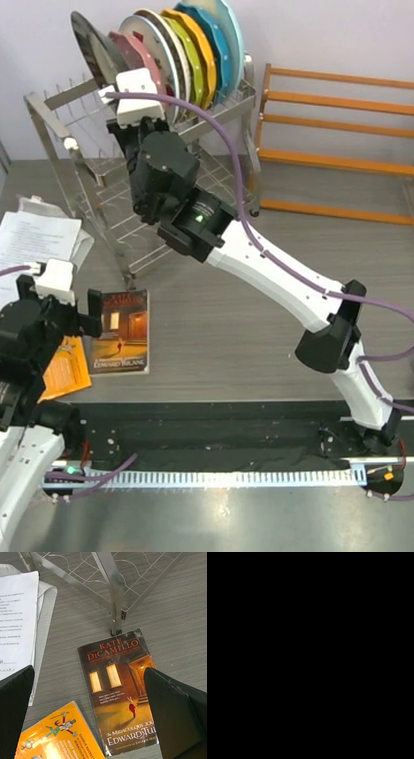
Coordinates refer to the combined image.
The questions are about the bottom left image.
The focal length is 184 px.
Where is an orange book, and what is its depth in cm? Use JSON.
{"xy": [57, 736], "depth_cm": 30.1}
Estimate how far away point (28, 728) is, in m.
0.33
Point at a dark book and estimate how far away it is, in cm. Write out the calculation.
Position in the image: (118, 684)
Edge pixels: (111, 637), (139, 748)
Apparent size = √((139 - 111)² + (748 - 637)²) = 114 px
True size ≈ 19.5 cm
Distance = focal length × true size / apparent size = 184 × 19.5 / 114 = 31.5 cm
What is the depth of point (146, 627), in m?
0.38
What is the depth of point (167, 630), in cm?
37.1
